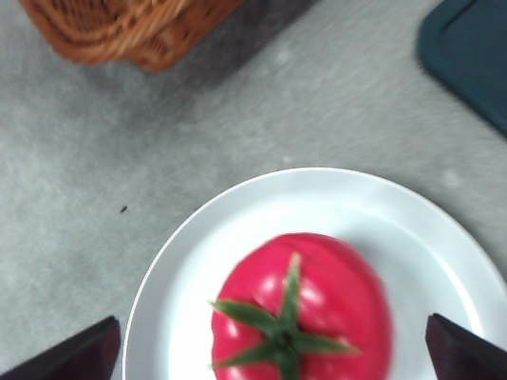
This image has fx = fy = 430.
Prompt: Estimate the distance between the fingertips and the white plate near [166, 314]. Roughly is fine. Reply in plain English.
Response: The white plate near [166, 314] lies roughly 12 centimetres from the fingertips.

